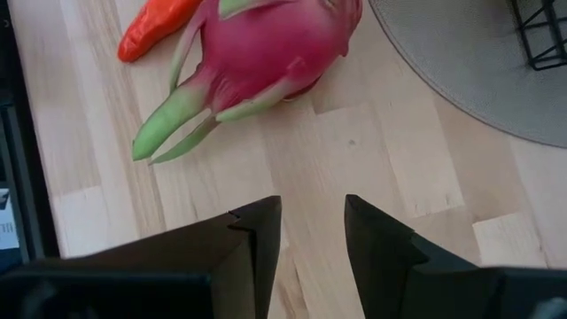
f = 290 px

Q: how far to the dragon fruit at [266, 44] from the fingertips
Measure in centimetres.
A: 9.4 cm.
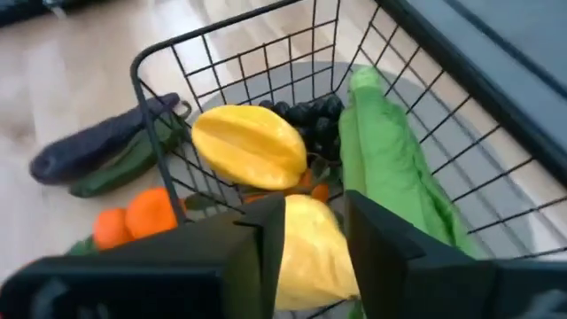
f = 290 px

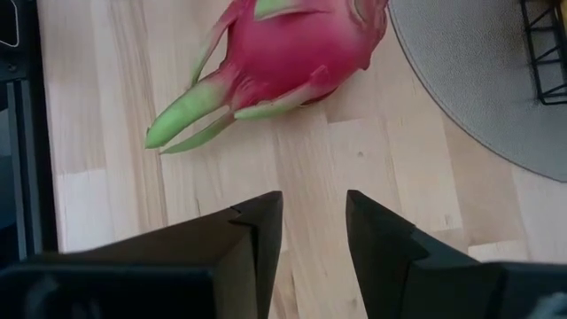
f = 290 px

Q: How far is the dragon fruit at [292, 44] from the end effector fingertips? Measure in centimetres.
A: 9.4 cm.
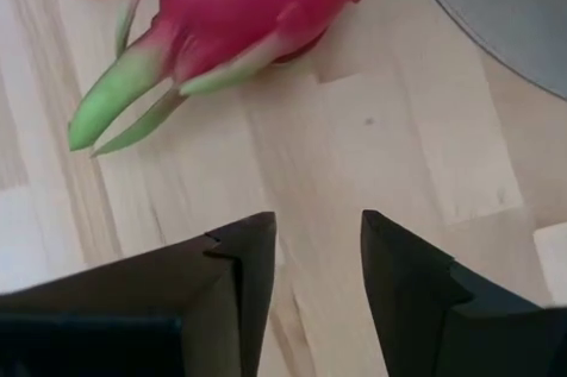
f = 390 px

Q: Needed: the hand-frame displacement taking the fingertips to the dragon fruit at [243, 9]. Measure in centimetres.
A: Left 2.5 cm, up 6.0 cm, forward 6.8 cm.
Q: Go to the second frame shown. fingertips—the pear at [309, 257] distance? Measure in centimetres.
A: 6.3 cm.
